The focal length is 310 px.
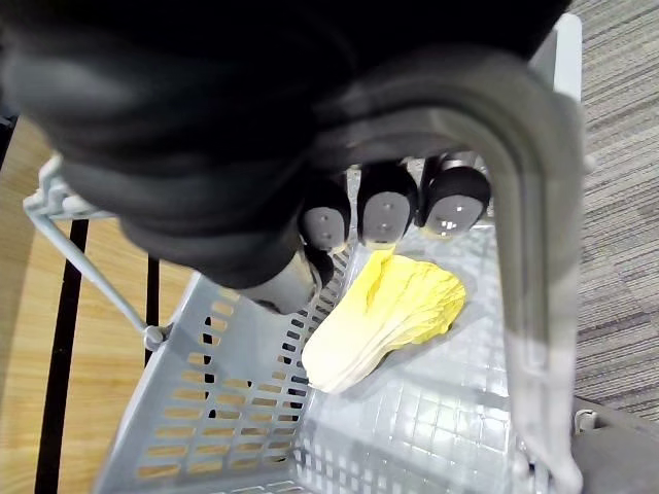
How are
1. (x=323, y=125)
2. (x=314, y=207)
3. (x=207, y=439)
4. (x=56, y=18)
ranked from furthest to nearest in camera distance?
(x=207, y=439), (x=314, y=207), (x=323, y=125), (x=56, y=18)

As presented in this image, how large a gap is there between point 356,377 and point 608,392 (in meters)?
0.62

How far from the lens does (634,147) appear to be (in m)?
0.65

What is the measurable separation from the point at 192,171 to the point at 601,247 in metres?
0.86

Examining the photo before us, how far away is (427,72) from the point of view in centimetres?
5.1

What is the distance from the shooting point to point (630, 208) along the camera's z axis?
63.6cm

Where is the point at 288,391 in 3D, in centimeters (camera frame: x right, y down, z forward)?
(-3.3, 13.6, 31.8)

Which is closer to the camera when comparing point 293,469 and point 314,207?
point 314,207

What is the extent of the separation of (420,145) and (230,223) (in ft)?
0.14

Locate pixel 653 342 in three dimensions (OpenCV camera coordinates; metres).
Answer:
(0.625, 0.156, 0.571)

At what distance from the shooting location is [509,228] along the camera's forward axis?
61 mm

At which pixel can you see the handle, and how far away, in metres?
(525, 256), 0.061 metres

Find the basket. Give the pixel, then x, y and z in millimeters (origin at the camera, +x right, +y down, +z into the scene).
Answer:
[206,402], at (-91, 114, 247)

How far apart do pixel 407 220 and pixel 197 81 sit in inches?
2.73

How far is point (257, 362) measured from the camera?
0.932ft

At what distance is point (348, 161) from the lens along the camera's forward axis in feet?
0.22

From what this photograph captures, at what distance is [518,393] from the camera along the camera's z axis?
0.08 metres

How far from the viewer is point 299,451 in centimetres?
33.2

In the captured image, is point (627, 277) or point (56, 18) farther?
point (627, 277)
